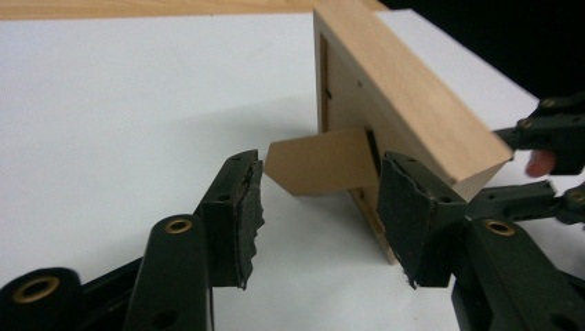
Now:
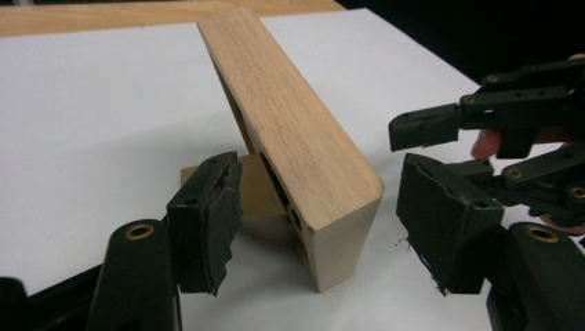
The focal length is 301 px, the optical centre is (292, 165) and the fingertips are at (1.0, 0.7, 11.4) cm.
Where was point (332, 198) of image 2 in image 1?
[468, 157]
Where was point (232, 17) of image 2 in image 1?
[346, 4]
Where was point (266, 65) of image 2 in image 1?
[388, 47]
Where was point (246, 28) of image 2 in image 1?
[361, 14]
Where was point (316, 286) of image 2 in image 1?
[388, 258]
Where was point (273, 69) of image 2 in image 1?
[395, 50]
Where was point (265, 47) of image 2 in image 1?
[383, 32]
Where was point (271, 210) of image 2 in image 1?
[363, 180]
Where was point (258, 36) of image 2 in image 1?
[374, 22]
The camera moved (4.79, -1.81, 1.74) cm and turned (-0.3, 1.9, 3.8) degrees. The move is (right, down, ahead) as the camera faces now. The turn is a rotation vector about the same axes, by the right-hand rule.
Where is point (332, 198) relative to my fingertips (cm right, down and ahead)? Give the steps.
In image 1: (468, 157)
Lens distortion: small
Corrected for the turn = (468, 157) rotated by (0.3, -1.9, -3.8) degrees = (454, 144)
Parallax in x = 454 - 332 = 122 px
Pixels from centre = 454 - 292 = 162 px
Depth = (focal length * move right - pixels from centre * move ahead) / parallax = (301 * 4.79 - 162 * 1.74) / 122 = (1441.79 - 281.88) / 122 = 1159.91 / 122 = 9.5 cm
Right of the camera = (x - centre x) * depth / focal length = (332 - 292) * 9.5 / 301 = 1.3 cm
Down from the camera = (y - centre y) * depth / focal length = (198 - 165) * 9.5 / 301 = 1.0 cm
Offset = (right, down, depth) - fingertips = (1.3, 1.0, 9.5) - (1.0, 0.7, 11.4) = (0.3, 0.3, -1.9) cm
Would closing now pinch that exact spot? yes
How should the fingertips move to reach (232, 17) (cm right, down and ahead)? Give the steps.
In image 1: (346, 4)
Lens distortion: small
Corrected for the turn = (346, 4) rotated by (0.3, -1.9, -3.8) degrees = (325, 0)
Parallax in x = 325 - 232 = 93 px
Pixels from centre = 325 - 292 = 33 px
Depth = (focal length * move right - pixels from centre * move ahead) / parallax = (301 * 4.79 - 33 * 1.74) / 93 = (1441.79 - 57.42) / 93 = 1384.37 / 93 = 14.9 cm
Right of the camera = (x - centre x) * depth / focal length = (232 - 292) * 14.9 / 301 = -3.0 cm
Down from the camera = (y - centre y) * depth / focal length = (17 - 165) * 14.9 / 301 = -7.3 cm
Offset = (right, down, depth) - fingertips = (-3.0, -7.3, 14.9) - (1.0, 0.7, 11.4) = (-4.0, -8.0, 3.5) cm
Would closing now pinch that exact spot? no
